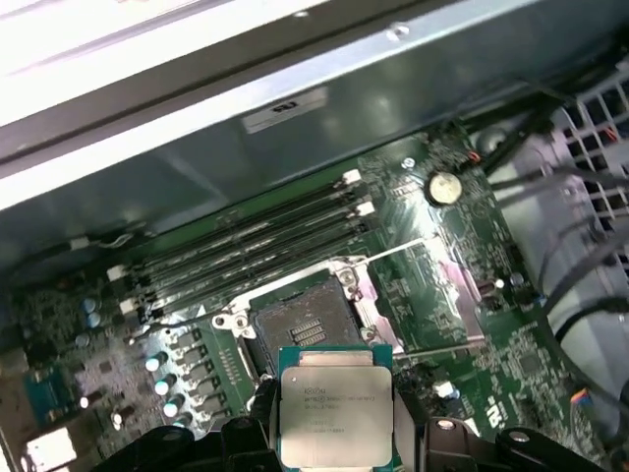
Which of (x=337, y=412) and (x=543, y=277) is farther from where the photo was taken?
(x=543, y=277)

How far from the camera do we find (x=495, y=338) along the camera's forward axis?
245 millimetres

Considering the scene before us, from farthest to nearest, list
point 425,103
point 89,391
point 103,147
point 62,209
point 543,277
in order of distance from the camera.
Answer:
point 543,277 > point 89,391 > point 425,103 > point 62,209 > point 103,147

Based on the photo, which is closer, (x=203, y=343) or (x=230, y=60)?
(x=230, y=60)

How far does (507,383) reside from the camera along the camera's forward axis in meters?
0.244

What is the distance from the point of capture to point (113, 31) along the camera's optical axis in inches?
10.39

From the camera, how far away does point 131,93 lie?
93mm

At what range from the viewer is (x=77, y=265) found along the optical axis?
0.231 meters

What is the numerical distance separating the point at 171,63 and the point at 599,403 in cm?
31.4

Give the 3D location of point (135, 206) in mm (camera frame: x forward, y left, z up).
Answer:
(178, 82, 16)

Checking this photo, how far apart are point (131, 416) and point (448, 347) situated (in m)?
0.200

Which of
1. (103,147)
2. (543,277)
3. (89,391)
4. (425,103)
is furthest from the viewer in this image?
(543,277)

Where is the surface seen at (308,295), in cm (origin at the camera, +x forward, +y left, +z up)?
(23.9, 0.3, -3.3)

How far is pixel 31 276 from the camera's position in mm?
200

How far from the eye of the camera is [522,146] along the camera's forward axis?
0.263m

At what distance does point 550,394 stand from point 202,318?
8.82 inches

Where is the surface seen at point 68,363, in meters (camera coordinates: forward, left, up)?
(0.236, 0.150, -0.075)

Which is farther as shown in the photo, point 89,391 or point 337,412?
point 89,391

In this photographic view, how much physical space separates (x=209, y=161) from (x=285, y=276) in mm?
105

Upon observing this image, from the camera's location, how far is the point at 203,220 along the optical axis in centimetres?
24.3

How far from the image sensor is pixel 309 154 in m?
0.207

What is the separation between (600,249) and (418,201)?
99 millimetres
